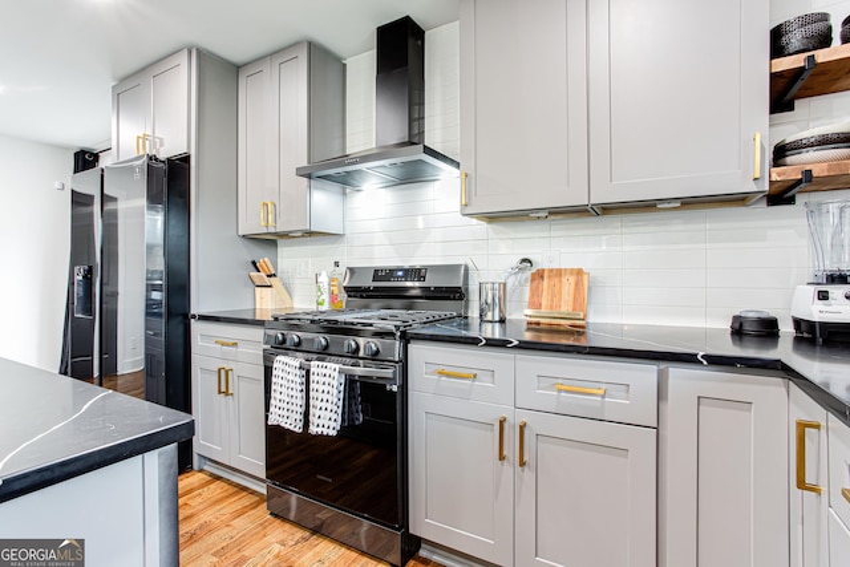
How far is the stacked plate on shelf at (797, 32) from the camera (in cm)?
140.4
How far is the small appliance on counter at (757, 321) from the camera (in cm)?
154.2
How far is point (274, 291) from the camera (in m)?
2.931
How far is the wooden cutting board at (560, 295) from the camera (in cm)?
194.2
